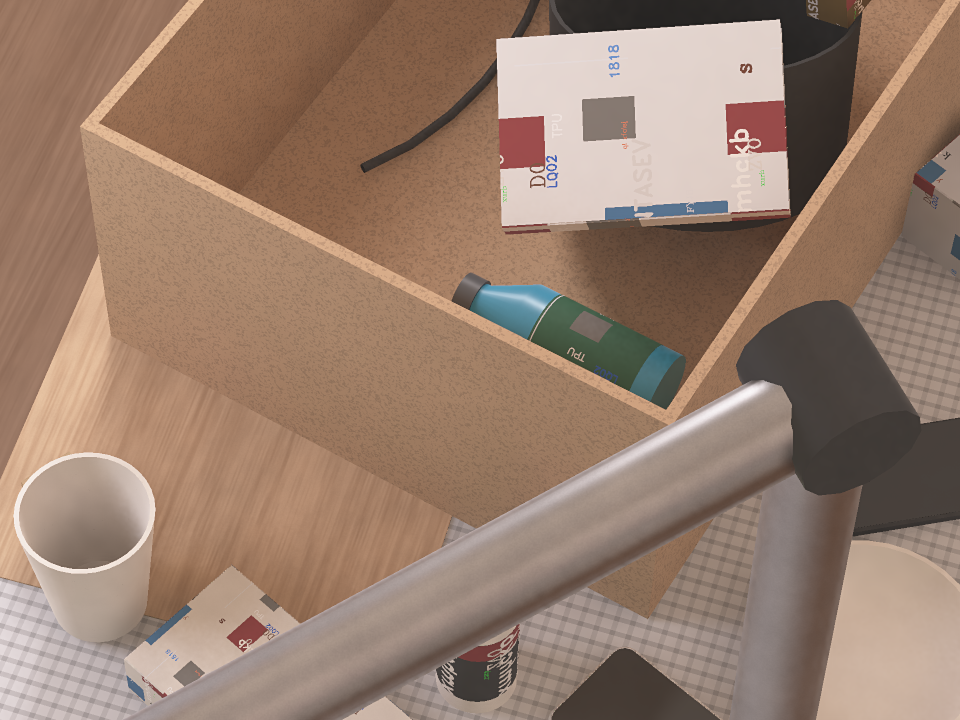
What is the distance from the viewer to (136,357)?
2010mm

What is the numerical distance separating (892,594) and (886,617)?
0.015 meters

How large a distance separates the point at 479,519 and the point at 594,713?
0.148m

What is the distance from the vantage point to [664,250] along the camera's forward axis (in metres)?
2.060

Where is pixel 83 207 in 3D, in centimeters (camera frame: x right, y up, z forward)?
(-38.2, 14.7, 299.4)

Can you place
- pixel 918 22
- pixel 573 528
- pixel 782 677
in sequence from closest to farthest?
pixel 573 528
pixel 782 677
pixel 918 22

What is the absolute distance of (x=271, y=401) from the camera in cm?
196.5

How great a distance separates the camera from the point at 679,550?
6.231ft

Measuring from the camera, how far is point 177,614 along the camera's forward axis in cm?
186.1

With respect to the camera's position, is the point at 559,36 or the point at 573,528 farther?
the point at 559,36

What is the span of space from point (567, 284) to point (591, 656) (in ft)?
0.899

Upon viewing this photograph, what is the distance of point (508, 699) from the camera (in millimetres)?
1878

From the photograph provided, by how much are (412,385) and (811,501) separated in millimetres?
580

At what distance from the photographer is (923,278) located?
205.6cm

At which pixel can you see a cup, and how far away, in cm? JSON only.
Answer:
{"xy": [88, 533], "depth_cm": 189.9}

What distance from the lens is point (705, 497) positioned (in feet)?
4.102

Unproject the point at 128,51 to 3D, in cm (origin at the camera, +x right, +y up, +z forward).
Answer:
(-35.0, 30.8, 310.2)

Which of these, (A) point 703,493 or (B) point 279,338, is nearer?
(A) point 703,493
